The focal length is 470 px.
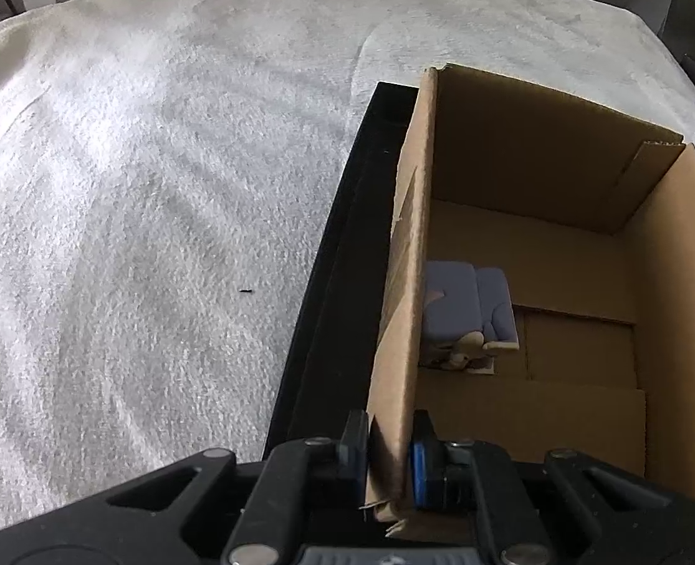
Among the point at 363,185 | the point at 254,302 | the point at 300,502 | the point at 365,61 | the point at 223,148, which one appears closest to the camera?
the point at 300,502

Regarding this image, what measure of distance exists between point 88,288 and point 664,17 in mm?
870

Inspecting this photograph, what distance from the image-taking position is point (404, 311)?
0.14 m

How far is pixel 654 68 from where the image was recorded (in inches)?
16.82

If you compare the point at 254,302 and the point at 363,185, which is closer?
the point at 254,302

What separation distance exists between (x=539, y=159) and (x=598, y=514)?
0.21 meters

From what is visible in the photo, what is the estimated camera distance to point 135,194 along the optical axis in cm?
28.5

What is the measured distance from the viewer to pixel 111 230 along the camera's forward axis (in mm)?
267

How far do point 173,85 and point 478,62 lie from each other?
280 millimetres

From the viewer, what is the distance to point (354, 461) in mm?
101

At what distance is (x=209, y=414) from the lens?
212 mm

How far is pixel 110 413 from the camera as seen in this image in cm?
20.7

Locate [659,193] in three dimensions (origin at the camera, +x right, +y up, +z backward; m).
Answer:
(0.174, 0.054, -0.216)

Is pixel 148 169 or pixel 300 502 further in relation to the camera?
pixel 148 169

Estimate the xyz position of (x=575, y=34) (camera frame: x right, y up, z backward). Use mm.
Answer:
(262, 302, -447)

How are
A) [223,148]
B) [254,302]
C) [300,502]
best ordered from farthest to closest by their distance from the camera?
[223,148]
[254,302]
[300,502]

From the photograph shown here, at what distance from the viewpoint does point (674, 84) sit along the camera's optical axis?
41.2cm

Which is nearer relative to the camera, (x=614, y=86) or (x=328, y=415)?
(x=328, y=415)

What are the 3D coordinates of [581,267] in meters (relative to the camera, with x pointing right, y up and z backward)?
(0.137, 0.010, -0.248)

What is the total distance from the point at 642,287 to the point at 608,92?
0.27 m

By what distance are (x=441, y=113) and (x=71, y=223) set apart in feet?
0.79

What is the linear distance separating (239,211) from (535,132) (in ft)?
0.58

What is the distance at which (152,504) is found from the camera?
7.5 cm
